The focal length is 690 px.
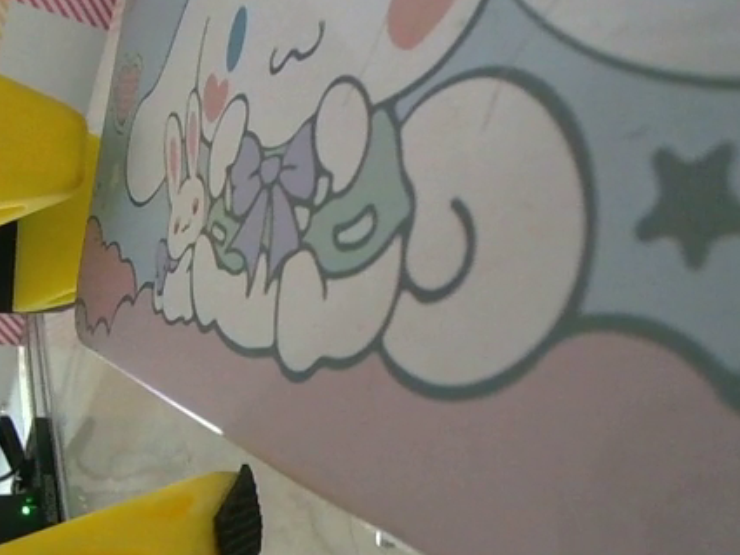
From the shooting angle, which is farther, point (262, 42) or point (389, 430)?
point (262, 42)

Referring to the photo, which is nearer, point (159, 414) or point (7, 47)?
point (159, 414)

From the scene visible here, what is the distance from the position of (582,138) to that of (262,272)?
0.042 meters

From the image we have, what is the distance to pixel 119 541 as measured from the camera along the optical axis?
0.074 meters

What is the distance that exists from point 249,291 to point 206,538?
0.027 meters

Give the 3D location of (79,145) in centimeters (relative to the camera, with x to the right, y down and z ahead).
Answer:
(-5.0, -2.3, 11.6)

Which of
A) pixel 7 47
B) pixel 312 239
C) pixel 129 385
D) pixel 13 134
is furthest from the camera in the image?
pixel 7 47

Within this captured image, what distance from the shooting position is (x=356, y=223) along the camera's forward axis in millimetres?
62

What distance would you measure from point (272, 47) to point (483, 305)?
4.6cm

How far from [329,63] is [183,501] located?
0.053 meters

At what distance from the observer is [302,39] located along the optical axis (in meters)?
0.073

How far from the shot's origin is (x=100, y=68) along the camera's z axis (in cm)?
62.1

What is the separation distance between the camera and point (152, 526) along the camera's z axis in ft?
0.251

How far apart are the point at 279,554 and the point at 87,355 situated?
0.301m

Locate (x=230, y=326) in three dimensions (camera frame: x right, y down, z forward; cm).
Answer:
(-1.6, 0.6, 8.1)

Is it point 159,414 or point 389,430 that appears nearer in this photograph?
point 389,430

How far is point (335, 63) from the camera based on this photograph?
2.64 inches

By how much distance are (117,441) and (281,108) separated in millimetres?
340

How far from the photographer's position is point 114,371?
0.401 meters

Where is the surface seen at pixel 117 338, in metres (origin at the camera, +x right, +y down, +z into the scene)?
(-0.043, 0.010, 0.117)

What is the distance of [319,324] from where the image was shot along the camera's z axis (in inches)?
2.56

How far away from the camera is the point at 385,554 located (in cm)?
16.7

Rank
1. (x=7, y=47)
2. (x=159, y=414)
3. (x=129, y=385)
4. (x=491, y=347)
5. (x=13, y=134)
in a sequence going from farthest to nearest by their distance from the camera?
(x=7, y=47)
(x=129, y=385)
(x=159, y=414)
(x=13, y=134)
(x=491, y=347)
